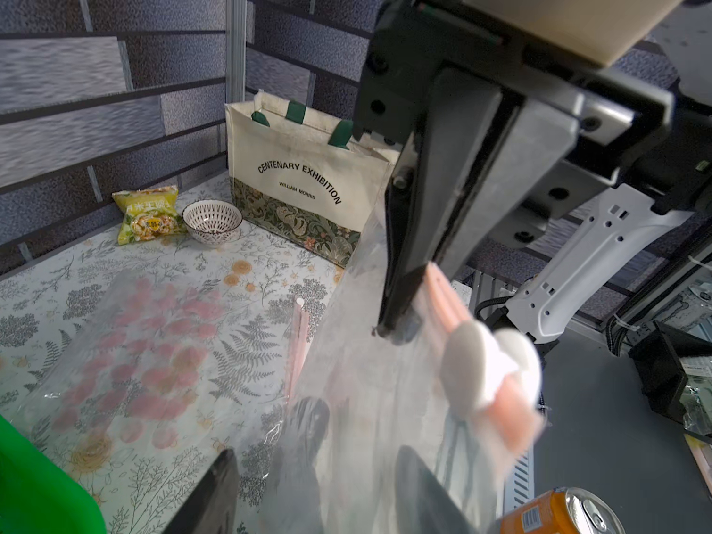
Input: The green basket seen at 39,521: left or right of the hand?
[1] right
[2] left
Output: 2
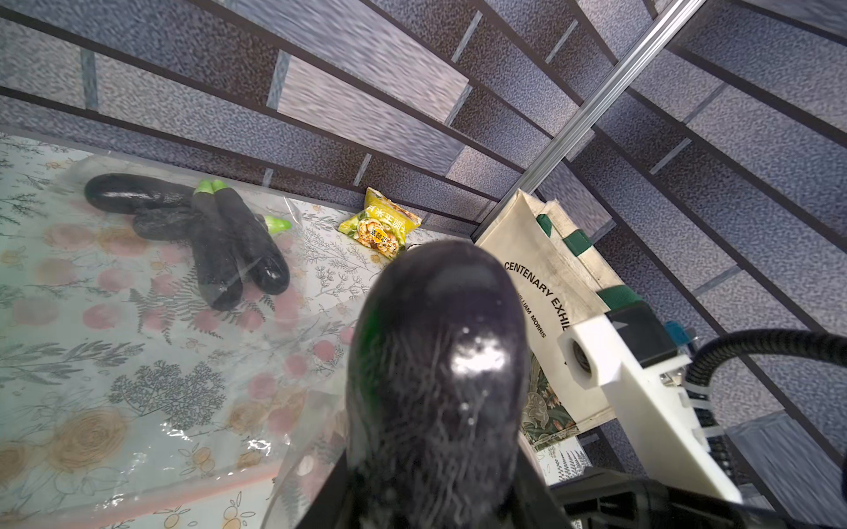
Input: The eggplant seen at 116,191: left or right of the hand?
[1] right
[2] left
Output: 2
